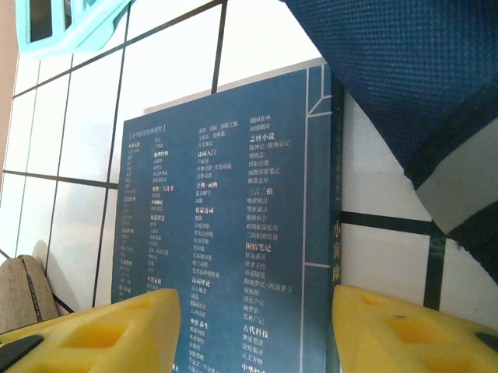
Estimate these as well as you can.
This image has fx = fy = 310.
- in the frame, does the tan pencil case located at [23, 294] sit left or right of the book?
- Left.
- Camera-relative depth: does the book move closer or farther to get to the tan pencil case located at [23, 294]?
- Farther.
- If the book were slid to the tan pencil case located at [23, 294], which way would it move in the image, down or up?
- Down.
